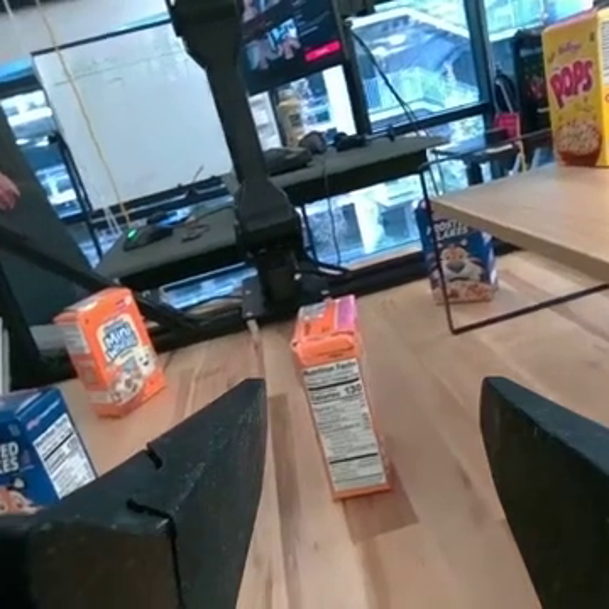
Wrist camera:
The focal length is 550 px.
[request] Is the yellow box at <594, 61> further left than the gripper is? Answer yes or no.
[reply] No.
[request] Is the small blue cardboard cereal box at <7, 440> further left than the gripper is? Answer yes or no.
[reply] Yes.
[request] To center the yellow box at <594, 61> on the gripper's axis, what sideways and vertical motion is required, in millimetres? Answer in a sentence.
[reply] The alignment correction needed for the yellow box at <594, 61> in the tool frame is 205 millimetres to the right and 85 millimetres up.
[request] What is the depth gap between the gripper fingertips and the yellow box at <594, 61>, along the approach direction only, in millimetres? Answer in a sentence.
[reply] The along-axis distance from the fingertips to the yellow box at <594, 61> works out to 388 millimetres.
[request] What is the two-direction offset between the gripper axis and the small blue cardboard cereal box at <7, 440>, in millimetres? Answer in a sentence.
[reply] To center the small blue cardboard cereal box at <7, 440> on the tool axis, the gripper moves 215 millimetres to the left and 147 millimetres down.
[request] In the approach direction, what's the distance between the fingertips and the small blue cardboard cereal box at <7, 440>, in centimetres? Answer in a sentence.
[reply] The forward offset of the small blue cardboard cereal box at <7, 440> from the gripper's fingertips along the gripper's axis is 19.9 centimetres.
